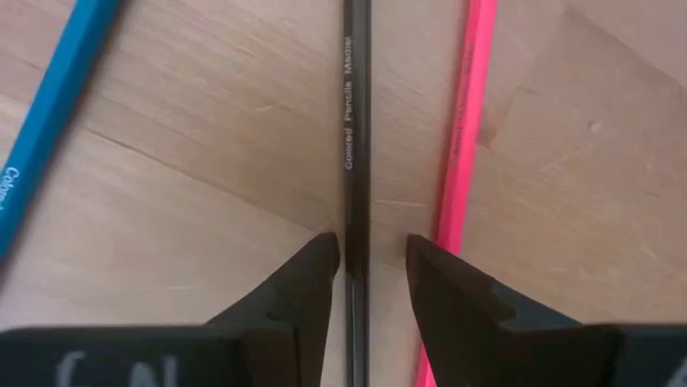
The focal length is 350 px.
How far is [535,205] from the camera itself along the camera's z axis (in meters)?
0.103

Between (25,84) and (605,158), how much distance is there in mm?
155

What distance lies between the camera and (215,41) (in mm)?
83

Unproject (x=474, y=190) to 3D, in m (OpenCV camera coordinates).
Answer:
(0.038, -0.001, 0.100)

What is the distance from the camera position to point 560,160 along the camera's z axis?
0.101m

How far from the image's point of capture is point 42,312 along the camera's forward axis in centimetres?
9.0

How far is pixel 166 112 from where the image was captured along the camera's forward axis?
0.085 meters

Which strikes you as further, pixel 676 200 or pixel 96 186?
pixel 676 200

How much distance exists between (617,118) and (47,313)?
0.550 feet

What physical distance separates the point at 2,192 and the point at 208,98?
2.15 inches

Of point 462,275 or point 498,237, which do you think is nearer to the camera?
point 462,275

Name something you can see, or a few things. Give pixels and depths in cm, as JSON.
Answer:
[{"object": "black pencil", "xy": [356, 118], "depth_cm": 9.1}, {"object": "pink pencil", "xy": [470, 128], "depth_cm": 9.6}, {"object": "blue pencil", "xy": [48, 118], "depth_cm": 8.1}]

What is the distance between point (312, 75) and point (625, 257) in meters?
0.114

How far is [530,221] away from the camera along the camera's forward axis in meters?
0.104

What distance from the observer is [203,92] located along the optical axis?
0.278 ft

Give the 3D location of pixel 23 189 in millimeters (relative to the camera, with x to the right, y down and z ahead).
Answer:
(-78, -1, 84)

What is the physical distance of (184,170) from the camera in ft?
0.288
